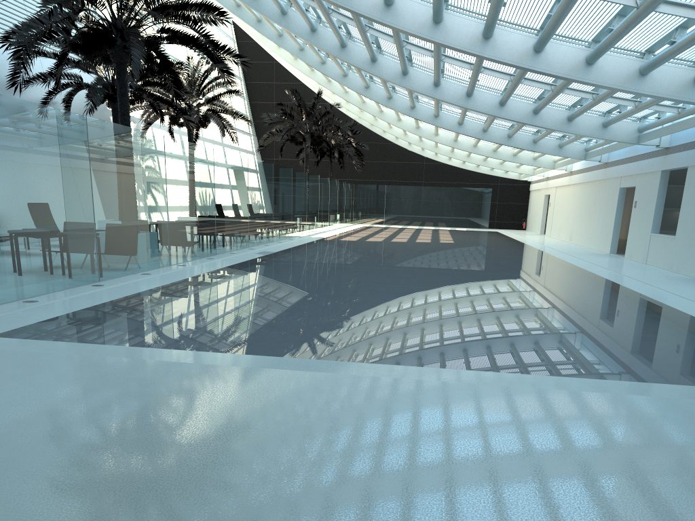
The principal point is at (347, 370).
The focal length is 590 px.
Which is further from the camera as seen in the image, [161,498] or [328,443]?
[328,443]

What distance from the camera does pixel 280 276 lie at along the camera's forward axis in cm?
1210

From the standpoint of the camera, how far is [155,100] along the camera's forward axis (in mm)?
17644

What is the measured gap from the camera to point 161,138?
39.5 ft

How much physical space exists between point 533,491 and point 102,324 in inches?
223

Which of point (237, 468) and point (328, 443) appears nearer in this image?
point (237, 468)

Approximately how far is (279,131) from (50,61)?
1181 centimetres

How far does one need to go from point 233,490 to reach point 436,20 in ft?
34.8

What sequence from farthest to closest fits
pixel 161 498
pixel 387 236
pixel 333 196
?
pixel 333 196 → pixel 387 236 → pixel 161 498

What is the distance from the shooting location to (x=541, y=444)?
384cm

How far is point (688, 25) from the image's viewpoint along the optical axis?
901cm

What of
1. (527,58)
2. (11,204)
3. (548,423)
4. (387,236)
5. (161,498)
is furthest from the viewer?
(387,236)

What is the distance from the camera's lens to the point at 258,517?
2834 mm

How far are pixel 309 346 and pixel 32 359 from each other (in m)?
2.65

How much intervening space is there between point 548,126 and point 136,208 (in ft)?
38.1

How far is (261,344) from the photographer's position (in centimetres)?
640

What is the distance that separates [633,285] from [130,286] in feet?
33.1

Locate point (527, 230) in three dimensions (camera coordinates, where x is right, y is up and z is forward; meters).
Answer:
(12.10, 9.38, 39.75)

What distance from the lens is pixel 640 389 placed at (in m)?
5.21

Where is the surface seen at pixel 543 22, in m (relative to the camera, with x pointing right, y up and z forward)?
(3.45, 6.11, 10.38)

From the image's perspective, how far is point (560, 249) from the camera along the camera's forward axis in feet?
73.1

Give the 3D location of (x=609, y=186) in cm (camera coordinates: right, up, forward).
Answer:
(960, 674, 2171)

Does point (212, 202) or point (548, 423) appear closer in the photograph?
point (548, 423)
